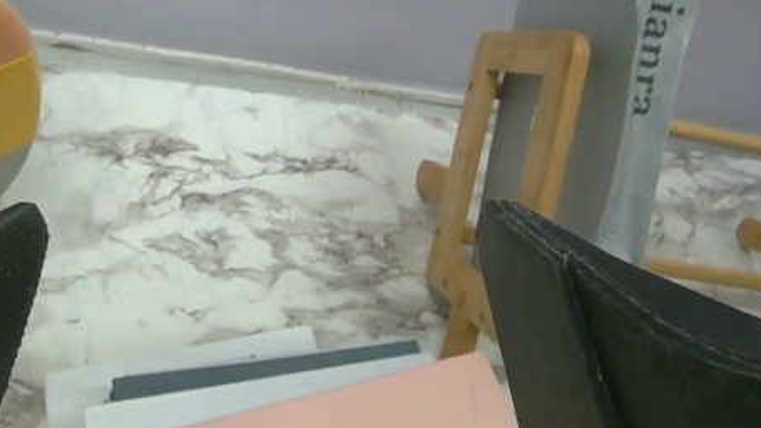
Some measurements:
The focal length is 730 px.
Question: Would the grey book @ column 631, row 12 get closer to the centre if the camera's view shifted left?
Answer: No

Question: Suppose the image is cut down the middle and the two halves trade places. Would the grey book then sit in the right-hand half?
Answer: No

